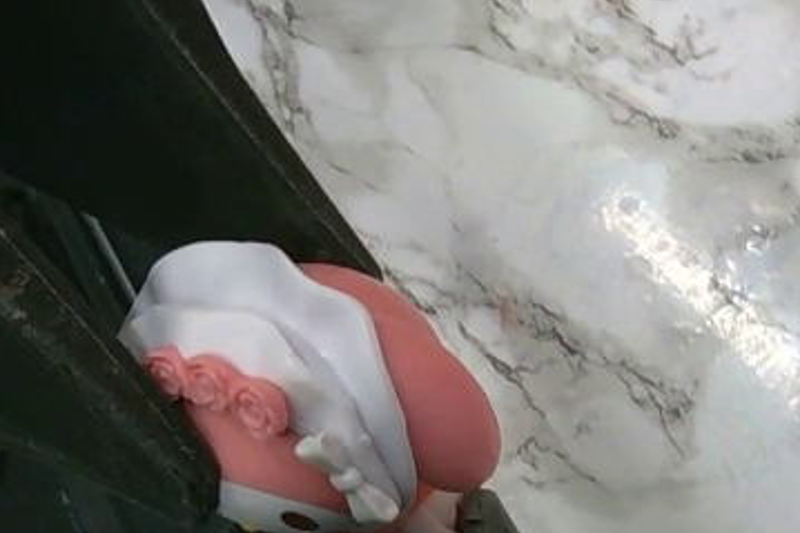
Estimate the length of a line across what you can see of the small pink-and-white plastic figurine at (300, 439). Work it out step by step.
Physical span ≈ 3.7 cm
Edges: (228, 517), (417, 313)
Span in pixels = √((417 - 228)² + (517 - 313)²) = 278 px
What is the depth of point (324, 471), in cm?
10.7
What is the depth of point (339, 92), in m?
0.362
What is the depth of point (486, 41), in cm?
33.5
